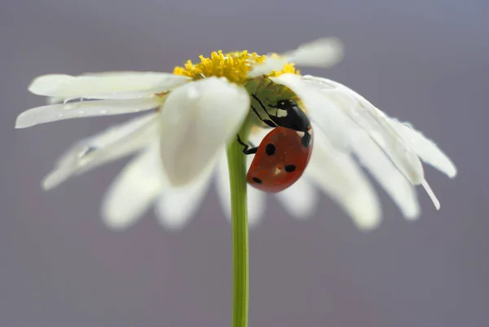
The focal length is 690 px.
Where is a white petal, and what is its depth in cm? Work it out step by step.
Pixel: (105, 85)
Edge pixels: (28, 88), (188, 80)
Apparent span = √((188 - 28)² + (88 - 80)²) = 160 px
Real span ≈ 1.0 cm
Depth = focal length × real span / apparent span = 690 × 1.0 / 160 = 4.3 cm
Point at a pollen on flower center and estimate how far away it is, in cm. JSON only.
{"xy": [227, 66], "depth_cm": 4.9}
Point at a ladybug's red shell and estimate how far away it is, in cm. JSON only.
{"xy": [280, 159], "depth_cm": 4.8}
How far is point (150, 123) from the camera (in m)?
0.054
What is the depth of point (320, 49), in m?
0.048
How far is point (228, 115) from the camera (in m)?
0.039
